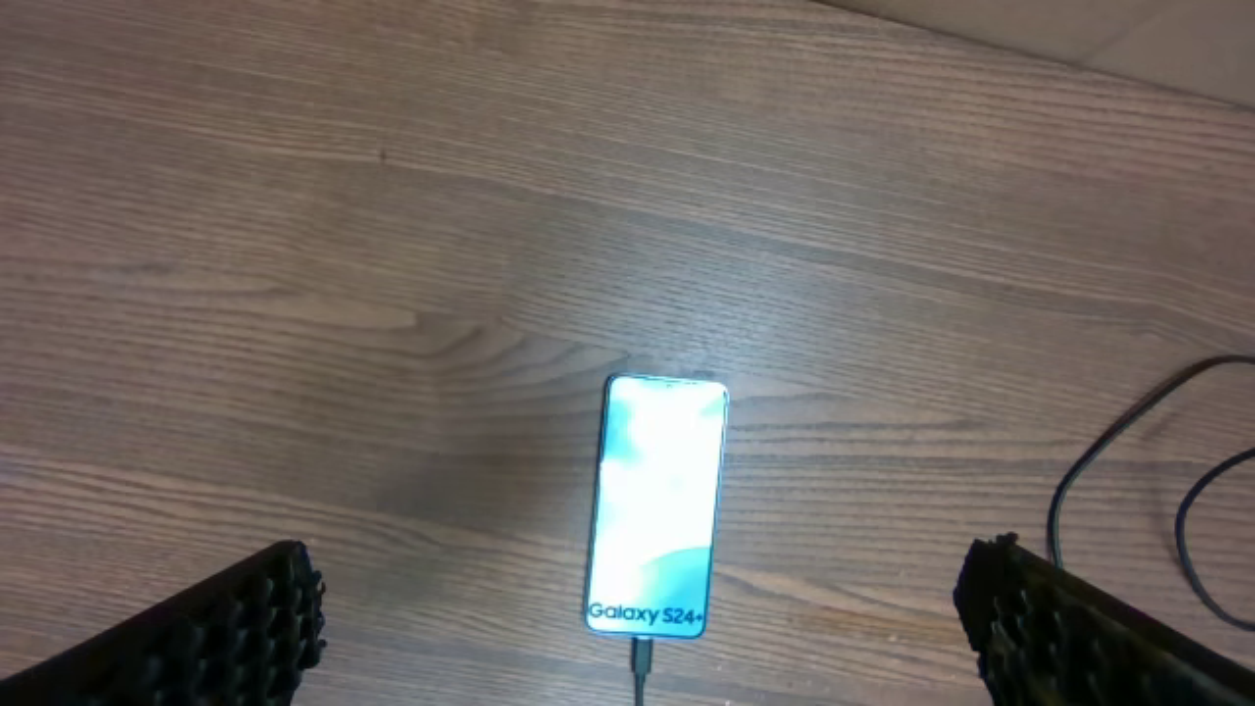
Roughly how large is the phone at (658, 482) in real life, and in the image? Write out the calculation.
True size ~ 15.8 cm
Edges: (643, 637), (669, 379)
Size in pixels = sqrt((669 - 643)**2 + (637 - 379)**2) = 259 px
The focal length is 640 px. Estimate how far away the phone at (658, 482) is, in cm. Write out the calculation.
Depth = focal length * true size / size in pixels = 640 * 15.8 / 259 = 39.0 cm
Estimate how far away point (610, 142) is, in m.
0.406
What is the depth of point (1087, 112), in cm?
43.9
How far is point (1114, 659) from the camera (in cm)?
6.6
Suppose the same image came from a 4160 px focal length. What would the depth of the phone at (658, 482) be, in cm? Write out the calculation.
Depth = focal length * true size / size in pixels = 4160 * 15.8 / 259 = 253.8 cm
